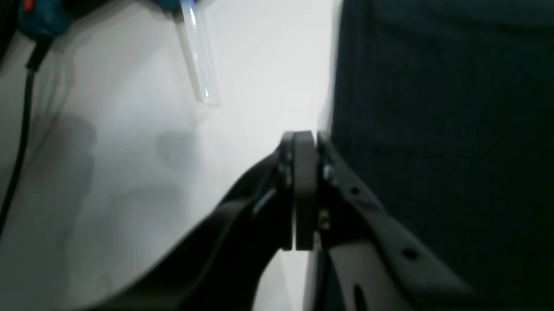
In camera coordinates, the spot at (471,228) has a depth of 20.4 cm.
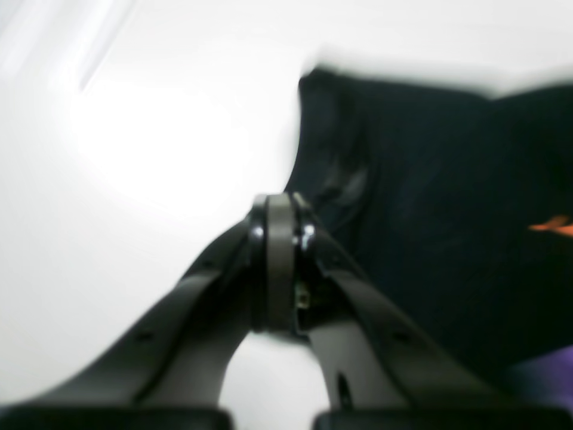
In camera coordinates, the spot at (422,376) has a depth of 5.4 cm.
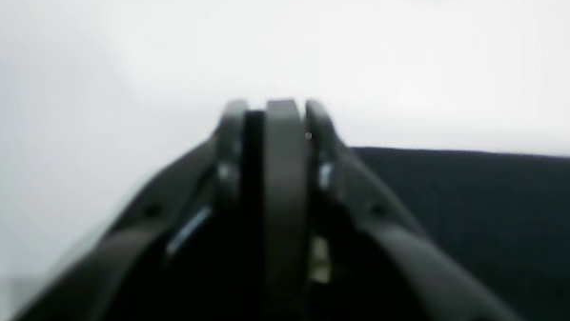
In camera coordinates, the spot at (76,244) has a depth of 16.7 cm.
